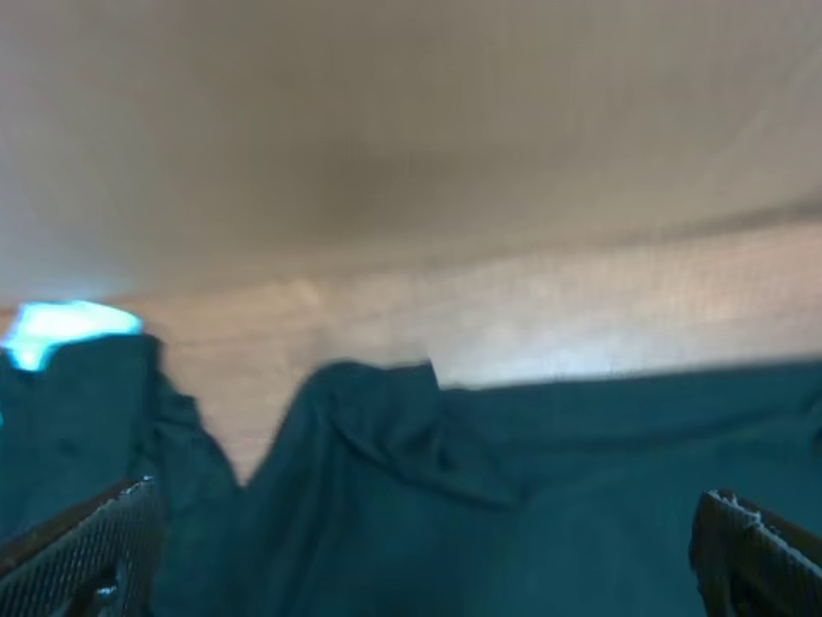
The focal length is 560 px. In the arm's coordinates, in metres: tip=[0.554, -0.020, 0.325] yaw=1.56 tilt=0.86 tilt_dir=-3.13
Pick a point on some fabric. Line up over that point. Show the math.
Fabric: at (446, 503)
Where the gripper would land: (435, 538)
Gap right in the picture ~ 0.008 m
Gap up in the picture ~ 0.024 m
Picture right, in the arm's axes = (cos(yaw), sin(yaw)) = (cos(1.56), sin(1.56)) = (0.011, 1.000)
Picture up, in the arm's axes = (-sin(yaw), cos(yaw)) = (-1.000, 0.011)
Move = gap right * picture right + gap up * picture up = 0.008 * (0.011, 1.000) + 0.024 * (-1.000, 0.011) = (-0.024, 0.008) m
Goal = tip + move = (0.554, -0.020) + (-0.024, 0.008) = (0.530, -0.012) m
Length of the move = sqrt((-0.024)**2 + 0.008**2) = 0.025 m
Already lined up (within 0.02 m)? 0.025 >= 0.02, so no
